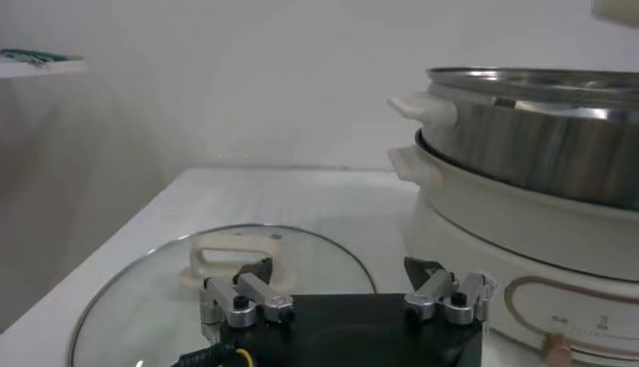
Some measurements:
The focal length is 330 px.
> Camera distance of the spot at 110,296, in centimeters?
About 33.1 centimeters
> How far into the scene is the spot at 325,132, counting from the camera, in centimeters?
About 65.5 centimeters
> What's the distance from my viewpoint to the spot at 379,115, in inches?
About 25.2 inches
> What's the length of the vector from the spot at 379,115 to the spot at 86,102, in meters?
About 0.572 meters
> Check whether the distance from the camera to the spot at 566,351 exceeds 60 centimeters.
No
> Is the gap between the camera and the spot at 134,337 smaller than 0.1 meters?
No
